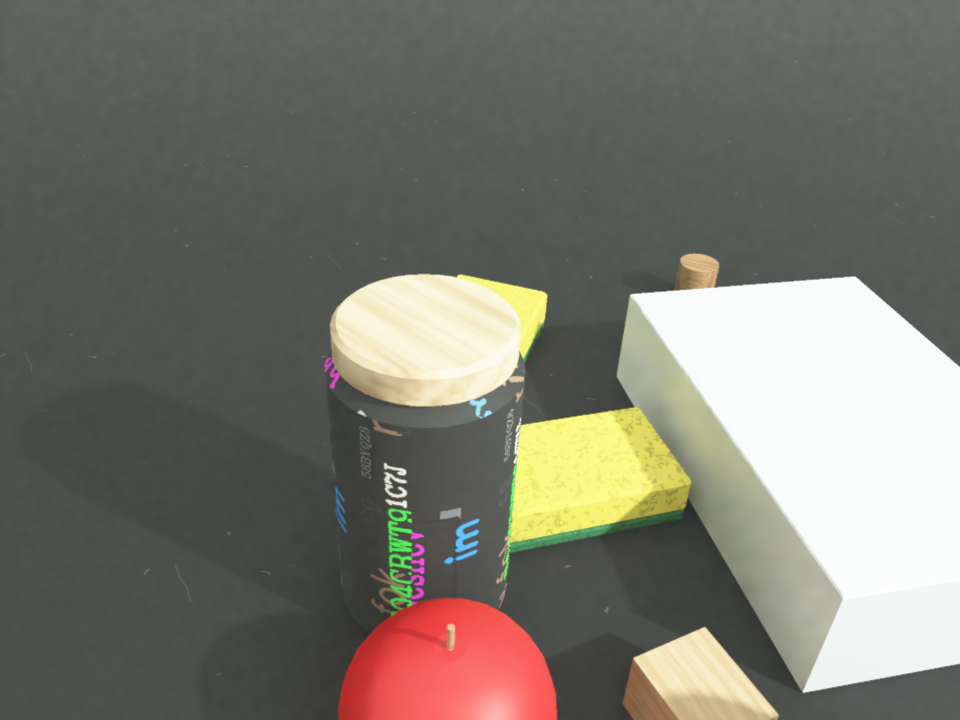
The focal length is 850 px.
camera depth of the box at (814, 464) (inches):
14.8
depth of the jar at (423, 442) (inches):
11.4
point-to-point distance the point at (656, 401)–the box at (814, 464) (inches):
4.3
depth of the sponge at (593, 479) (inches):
16.2
